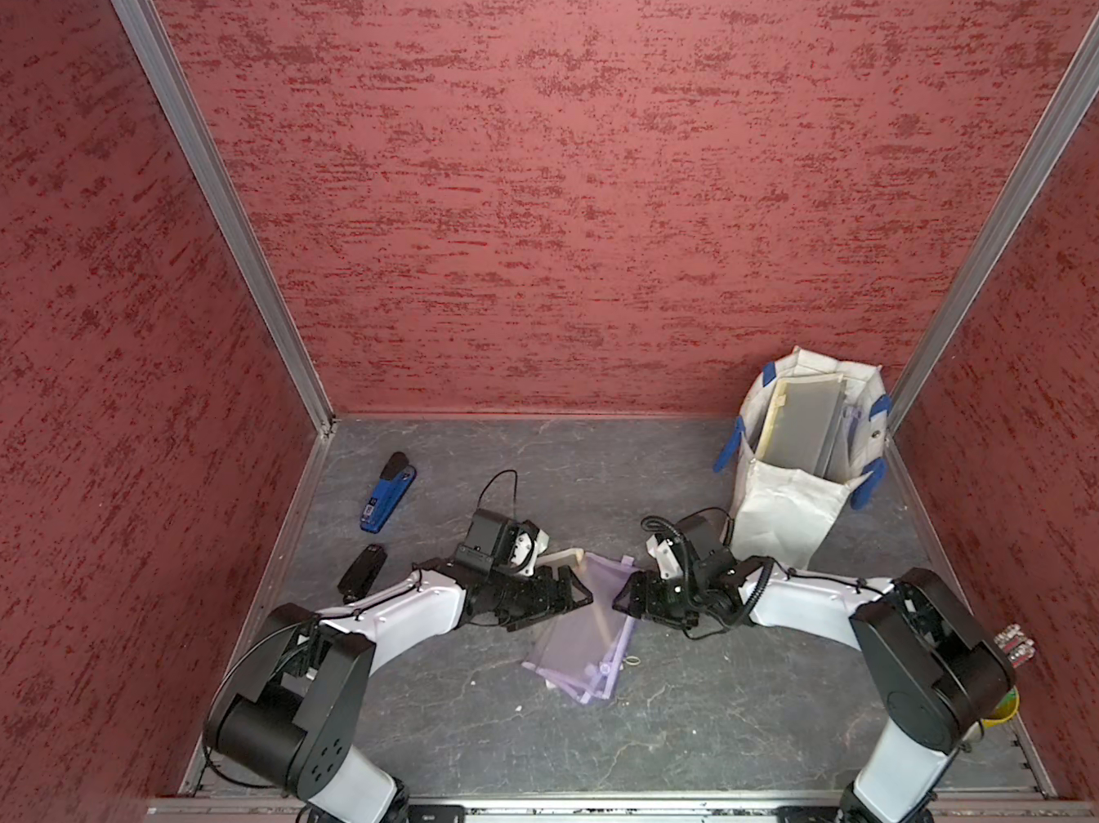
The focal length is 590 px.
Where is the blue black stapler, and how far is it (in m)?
(398, 474), 1.105 m
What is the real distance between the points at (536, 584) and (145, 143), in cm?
76.5
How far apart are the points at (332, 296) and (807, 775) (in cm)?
107.2
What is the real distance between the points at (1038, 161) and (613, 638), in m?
0.93
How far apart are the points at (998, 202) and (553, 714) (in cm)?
102.8
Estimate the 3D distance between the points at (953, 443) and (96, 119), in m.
1.34
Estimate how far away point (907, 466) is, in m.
1.22
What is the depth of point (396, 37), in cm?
74.6
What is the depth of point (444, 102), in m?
0.80
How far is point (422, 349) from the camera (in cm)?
112.8
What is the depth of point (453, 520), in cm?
106.8
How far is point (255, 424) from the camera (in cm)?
101.5
